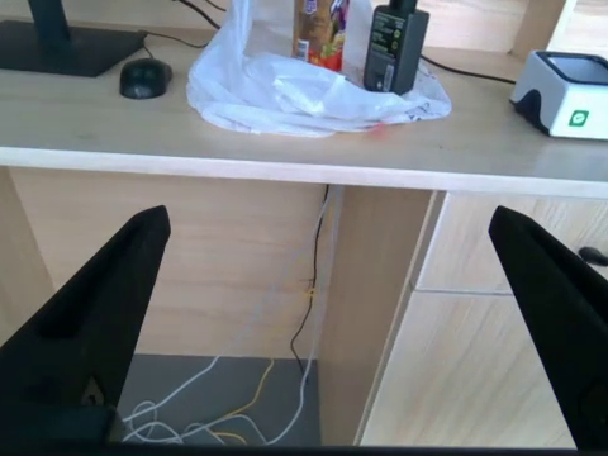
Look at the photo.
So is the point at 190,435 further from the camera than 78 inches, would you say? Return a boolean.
false
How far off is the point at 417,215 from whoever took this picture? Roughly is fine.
18 inches
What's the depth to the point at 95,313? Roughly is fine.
3 inches
